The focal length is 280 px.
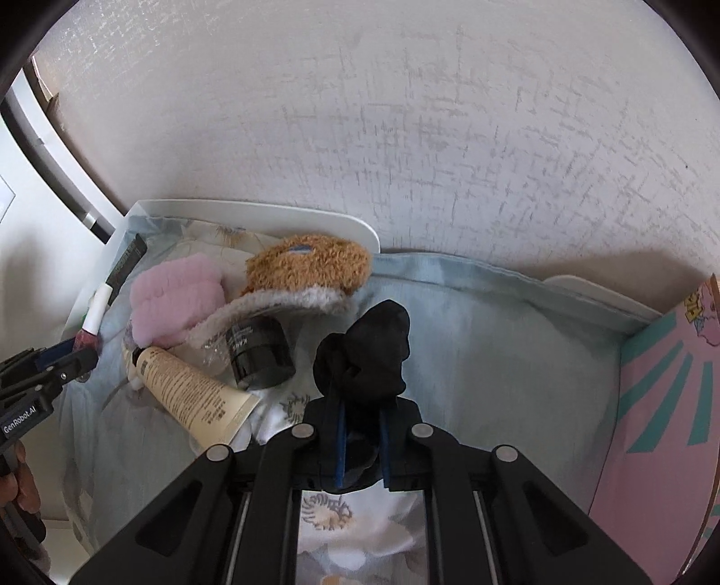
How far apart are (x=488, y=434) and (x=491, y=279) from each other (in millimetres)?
98

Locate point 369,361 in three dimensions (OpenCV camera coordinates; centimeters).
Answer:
(0.3, 2.2, 10.5)

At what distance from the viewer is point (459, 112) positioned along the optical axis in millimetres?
89

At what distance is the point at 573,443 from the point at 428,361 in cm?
11.8

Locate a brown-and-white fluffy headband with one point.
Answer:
[306, 270]

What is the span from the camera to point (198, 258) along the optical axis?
198 mm

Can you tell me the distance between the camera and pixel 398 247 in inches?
7.40

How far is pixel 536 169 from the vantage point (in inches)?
3.76

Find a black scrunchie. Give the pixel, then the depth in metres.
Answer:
(365, 356), 0.108 metres

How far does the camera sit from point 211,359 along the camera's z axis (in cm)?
17.1

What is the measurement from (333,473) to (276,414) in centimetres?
10.8

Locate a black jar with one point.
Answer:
[261,356]

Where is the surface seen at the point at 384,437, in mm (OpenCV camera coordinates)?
(7, 40, 76)

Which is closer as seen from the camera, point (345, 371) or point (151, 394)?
point (345, 371)

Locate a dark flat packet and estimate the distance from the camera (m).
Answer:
(128, 261), 0.250 m

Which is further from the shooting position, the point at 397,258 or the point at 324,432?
the point at 397,258

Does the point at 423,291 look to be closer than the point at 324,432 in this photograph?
No

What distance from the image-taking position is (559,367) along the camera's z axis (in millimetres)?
145

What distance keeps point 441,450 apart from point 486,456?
0.049 ft

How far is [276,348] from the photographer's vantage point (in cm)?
15.6

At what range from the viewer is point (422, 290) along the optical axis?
18.2cm
